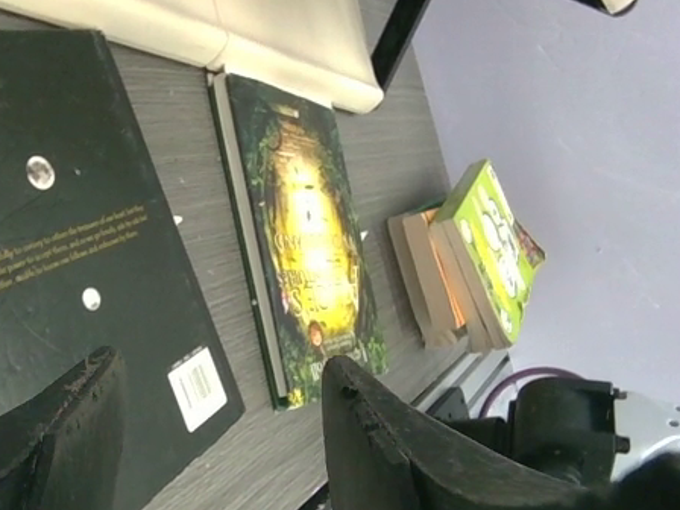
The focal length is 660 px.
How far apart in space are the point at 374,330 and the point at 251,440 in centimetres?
17.1

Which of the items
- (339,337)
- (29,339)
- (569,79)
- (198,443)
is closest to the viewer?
(29,339)

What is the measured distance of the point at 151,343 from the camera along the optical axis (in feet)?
0.985

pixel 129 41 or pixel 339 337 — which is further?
pixel 339 337

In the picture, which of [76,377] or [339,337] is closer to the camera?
[76,377]

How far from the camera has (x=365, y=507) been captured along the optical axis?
0.326 feet

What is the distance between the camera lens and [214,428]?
327 mm

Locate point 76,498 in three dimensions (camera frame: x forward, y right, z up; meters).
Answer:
(0.094, -0.040, -0.038)

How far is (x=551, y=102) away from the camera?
0.780 metres

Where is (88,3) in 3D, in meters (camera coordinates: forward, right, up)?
(0.309, -0.122, 0.123)

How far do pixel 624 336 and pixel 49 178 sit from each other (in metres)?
0.699

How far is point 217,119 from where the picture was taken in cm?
41.6

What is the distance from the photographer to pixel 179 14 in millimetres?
367

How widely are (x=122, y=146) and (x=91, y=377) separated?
8.71 inches

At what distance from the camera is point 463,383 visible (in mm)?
707

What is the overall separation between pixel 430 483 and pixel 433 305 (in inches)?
20.89

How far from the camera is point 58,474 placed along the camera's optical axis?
84 millimetres

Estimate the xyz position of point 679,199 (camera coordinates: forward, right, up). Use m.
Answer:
(0.748, 0.347, 0.056)

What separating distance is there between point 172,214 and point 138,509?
146 mm

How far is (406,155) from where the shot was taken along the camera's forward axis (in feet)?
2.338

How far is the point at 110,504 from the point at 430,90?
2.516 ft

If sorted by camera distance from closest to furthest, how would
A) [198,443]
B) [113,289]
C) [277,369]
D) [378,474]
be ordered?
1. [378,474]
2. [113,289]
3. [198,443]
4. [277,369]

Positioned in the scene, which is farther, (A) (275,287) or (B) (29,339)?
(A) (275,287)
